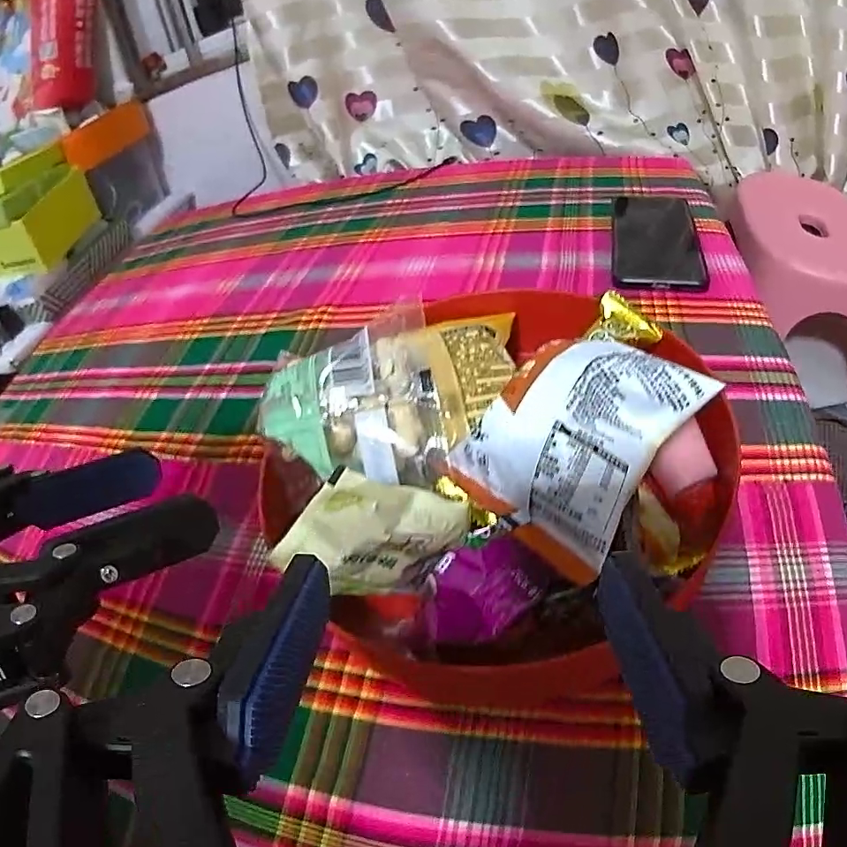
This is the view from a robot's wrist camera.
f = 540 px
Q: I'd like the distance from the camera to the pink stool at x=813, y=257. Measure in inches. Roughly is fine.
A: 19 in
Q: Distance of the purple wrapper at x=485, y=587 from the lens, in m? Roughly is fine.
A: 0.19 m
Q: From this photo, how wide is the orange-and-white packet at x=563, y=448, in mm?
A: 58 mm
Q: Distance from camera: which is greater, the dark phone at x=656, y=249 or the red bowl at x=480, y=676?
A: The dark phone
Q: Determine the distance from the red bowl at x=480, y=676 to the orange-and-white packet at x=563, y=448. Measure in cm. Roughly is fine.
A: 8 cm
